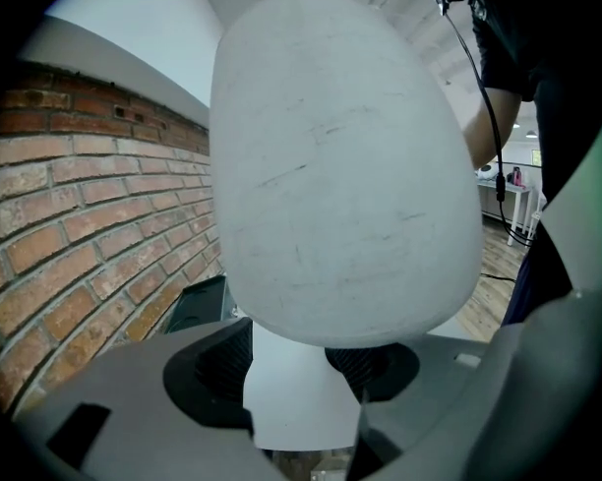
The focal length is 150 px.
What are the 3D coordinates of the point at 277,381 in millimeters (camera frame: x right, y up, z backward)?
(-35, -222, -180)

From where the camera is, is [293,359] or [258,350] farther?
[258,350]

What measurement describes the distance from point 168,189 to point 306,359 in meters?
0.60

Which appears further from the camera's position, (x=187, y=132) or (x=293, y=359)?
(x=187, y=132)

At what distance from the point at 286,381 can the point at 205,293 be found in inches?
11.18

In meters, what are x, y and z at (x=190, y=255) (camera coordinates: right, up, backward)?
(-0.370, -0.048, -0.429)

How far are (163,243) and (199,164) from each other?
438 millimetres

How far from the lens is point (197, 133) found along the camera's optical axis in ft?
1.84

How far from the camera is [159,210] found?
0.33 m

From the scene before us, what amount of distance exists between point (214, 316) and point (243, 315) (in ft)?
0.32

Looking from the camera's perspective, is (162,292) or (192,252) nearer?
(162,292)

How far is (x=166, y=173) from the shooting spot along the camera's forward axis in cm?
37.0

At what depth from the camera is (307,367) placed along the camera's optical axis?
0.643 feet

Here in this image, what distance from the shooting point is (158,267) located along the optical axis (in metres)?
0.30

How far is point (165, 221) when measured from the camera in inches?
13.79

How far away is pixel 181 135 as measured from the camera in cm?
44.4

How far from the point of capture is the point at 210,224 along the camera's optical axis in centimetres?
58.1

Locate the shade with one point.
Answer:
(346, 177)
